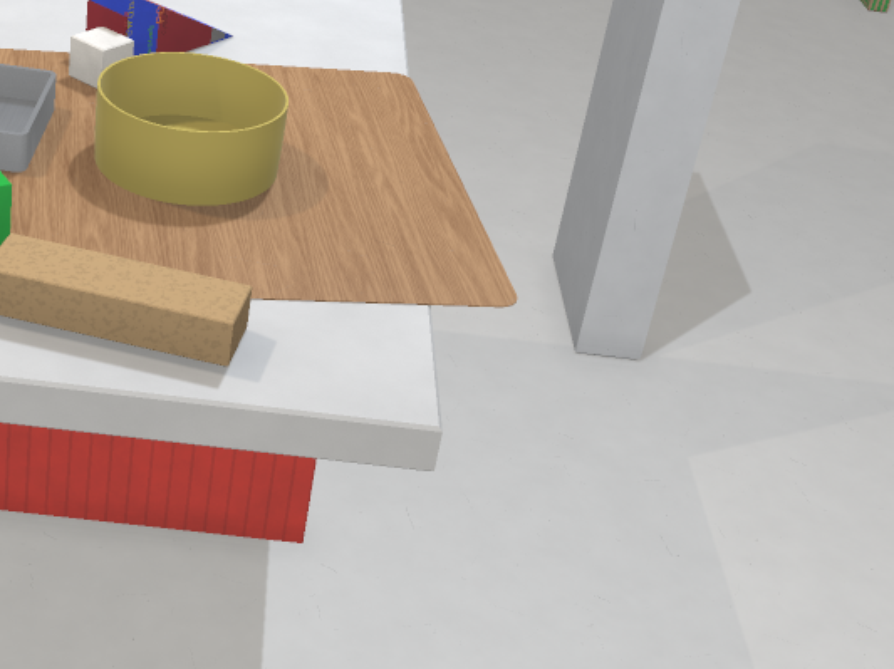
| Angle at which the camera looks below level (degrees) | 31 deg |
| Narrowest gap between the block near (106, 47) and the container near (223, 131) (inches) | 2 in |
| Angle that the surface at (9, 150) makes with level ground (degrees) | 90 deg |
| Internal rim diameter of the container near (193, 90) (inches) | 5 in |
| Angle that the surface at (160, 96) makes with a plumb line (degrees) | 2 deg |
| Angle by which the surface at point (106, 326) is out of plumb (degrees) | 0 deg |
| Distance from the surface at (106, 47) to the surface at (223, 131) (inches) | 7 in |
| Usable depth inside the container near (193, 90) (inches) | 2 in |
